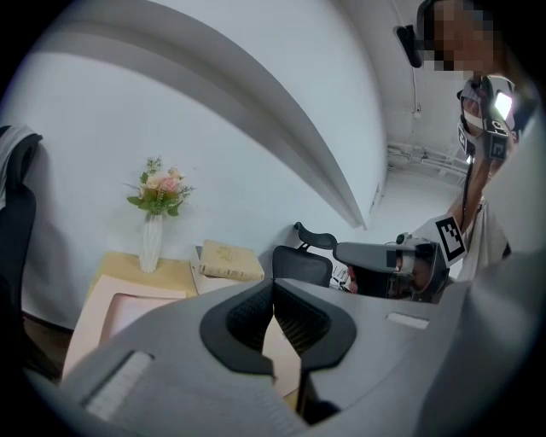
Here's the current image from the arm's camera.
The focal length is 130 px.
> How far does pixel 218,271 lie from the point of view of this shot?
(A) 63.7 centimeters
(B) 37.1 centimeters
(B) 37.1 centimeters
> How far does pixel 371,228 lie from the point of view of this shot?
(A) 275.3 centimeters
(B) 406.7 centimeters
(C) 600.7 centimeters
(A) 275.3 centimeters
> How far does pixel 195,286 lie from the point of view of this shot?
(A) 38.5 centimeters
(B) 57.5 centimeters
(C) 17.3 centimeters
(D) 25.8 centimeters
(A) 38.5 centimeters
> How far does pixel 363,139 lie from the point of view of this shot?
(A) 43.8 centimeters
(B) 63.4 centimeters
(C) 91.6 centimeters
(C) 91.6 centimeters
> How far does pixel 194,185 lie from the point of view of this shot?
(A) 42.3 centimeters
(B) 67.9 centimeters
(A) 42.3 centimeters
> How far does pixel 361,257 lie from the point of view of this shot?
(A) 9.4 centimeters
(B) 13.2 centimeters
(B) 13.2 centimeters
